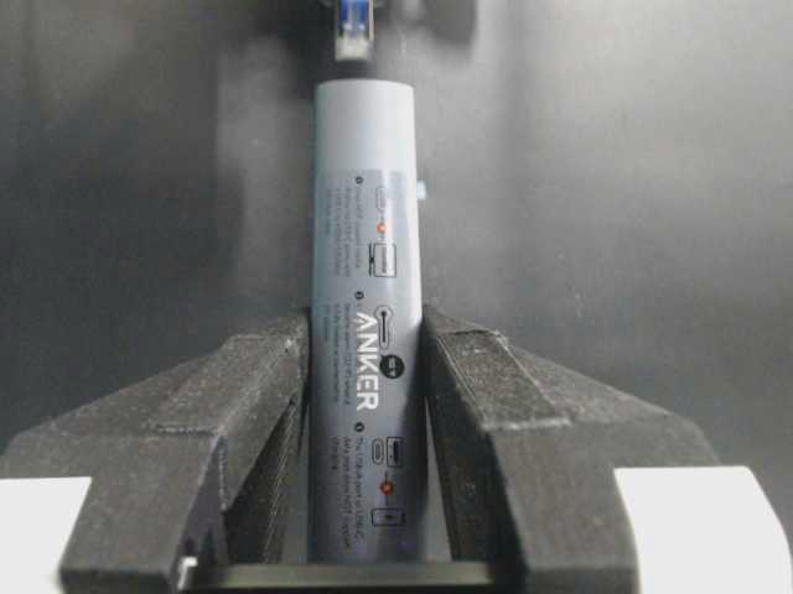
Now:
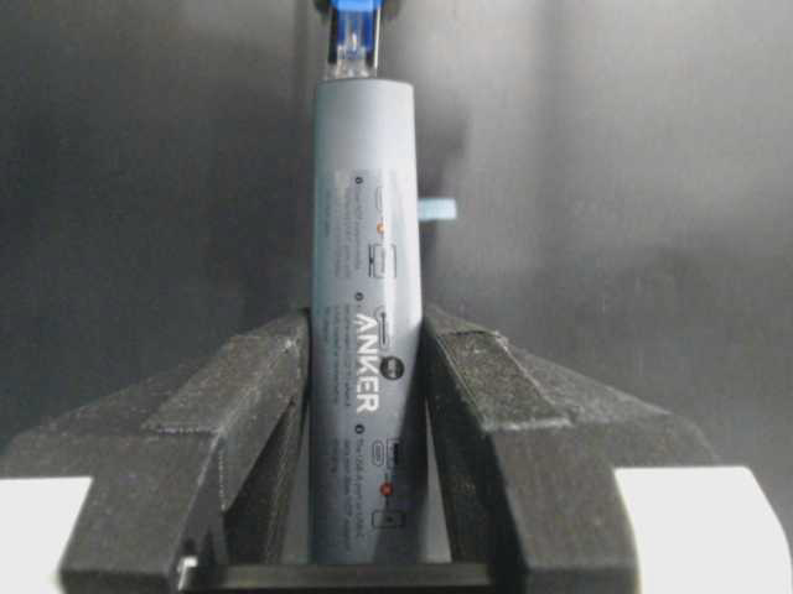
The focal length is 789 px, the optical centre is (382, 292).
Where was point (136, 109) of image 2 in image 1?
[129, 99]
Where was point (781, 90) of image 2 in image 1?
[731, 86]
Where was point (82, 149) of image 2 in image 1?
[76, 135]
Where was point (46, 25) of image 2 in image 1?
[46, 22]
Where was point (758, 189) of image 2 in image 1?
[714, 177]
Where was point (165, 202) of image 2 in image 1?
[154, 184]
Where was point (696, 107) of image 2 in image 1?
[654, 102]
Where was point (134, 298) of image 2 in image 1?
[122, 274]
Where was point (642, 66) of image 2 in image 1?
[603, 65]
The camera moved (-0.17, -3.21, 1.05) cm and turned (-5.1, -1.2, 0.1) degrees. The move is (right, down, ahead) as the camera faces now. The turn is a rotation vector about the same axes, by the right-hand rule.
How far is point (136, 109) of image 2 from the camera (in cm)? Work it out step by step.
Same point in image 1: (129, 99)
Lens distortion: small
Without the rotation = (129, 99) rotated by (5.1, 1.2, -0.1) degrees = (140, 25)
Parallax in y = 25 - 109 = -84 px
Pixels from centre = 25 - 292 = -267 px
Depth = (focal length * move down - pixels from centre * move ahead) / parallax = (789 * (-3.21) - (-267) * 1.05) / (-84) = (-2532.69 - (-280.35)) / (-84) = -2252.34 / (-84) = 26.8 cm
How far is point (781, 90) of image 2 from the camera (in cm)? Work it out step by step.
Same point in image 1: (731, 86)
Lens distortion: small
Without the rotation = (731, 86) rotated by (5.1, 1.2, -0.1) degrees = (761, 6)
Parallax in y = 6 - 90 = -84 px
Pixels from centre = 6 - 292 = -286 px
Depth = (focal length * move down - pixels from centre * move ahead) / parallax = (789 * (-3.21) - (-286) * 1.05) / (-84) = (-2532.69 - (-300.3)) / (-84) = -2232.39 / (-84) = 26.6 cm
